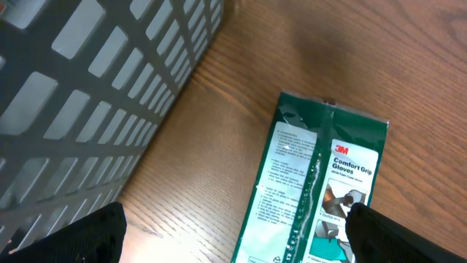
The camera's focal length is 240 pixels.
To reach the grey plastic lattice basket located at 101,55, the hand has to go left.
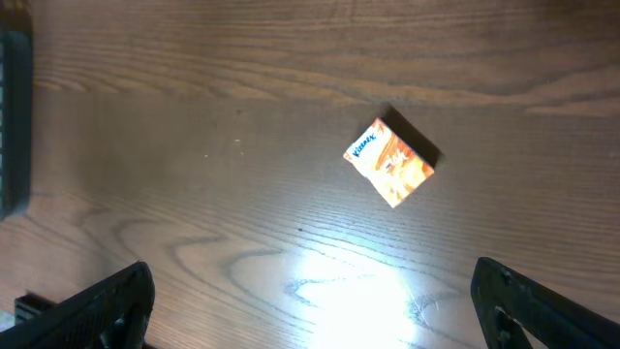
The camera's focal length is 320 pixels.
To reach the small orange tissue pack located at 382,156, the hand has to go right.
